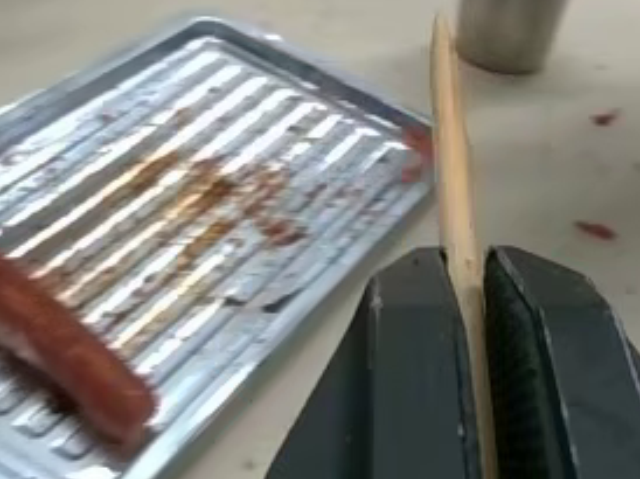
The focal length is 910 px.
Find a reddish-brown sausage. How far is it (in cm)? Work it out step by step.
Location: (19, 314)
Endpoints: (17, 357), (63, 307)
Size in pixels = √((63 - 17)² + (357 - 307)²) = 68 px
Real size ≈ 1.8 cm
Distance = focal length · real size / size in pixels = 910 · 1.8 / 68 = 24.1 cm
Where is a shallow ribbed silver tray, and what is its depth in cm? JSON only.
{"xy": [202, 183], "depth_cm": 32.9}
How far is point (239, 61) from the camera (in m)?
0.398
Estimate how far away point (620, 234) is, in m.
0.352
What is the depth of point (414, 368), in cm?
7.2
